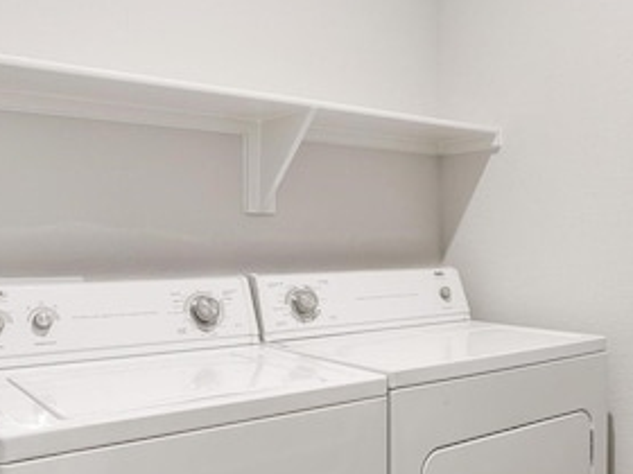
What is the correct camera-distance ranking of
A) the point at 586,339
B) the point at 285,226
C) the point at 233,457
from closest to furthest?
the point at 233,457 < the point at 586,339 < the point at 285,226

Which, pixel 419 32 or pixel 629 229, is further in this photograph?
pixel 419 32

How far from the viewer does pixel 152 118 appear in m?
1.81

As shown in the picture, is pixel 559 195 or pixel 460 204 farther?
pixel 460 204

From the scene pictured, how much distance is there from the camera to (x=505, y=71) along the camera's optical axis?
212cm

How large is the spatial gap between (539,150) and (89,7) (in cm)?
123

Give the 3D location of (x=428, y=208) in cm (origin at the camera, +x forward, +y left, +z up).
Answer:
(237, -39, 10)

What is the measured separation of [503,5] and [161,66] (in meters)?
1.04

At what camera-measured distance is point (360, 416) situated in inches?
50.2

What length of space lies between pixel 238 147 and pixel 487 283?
2.85ft

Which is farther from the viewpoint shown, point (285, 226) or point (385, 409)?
point (285, 226)

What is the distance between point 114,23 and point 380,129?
0.77 m

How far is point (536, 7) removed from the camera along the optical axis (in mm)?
2015

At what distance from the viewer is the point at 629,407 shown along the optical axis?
1.74 meters

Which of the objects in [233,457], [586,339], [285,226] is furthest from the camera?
[285,226]

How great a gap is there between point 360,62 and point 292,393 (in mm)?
1309

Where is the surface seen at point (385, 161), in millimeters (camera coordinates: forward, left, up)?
(2250, -229, 242)

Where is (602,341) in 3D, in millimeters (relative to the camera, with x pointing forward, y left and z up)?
(1701, -724, -265)

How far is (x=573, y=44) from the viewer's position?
190 cm

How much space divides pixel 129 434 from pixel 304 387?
0.30m

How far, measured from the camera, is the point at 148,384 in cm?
131

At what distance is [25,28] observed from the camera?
1.69 metres

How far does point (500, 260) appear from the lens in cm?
214
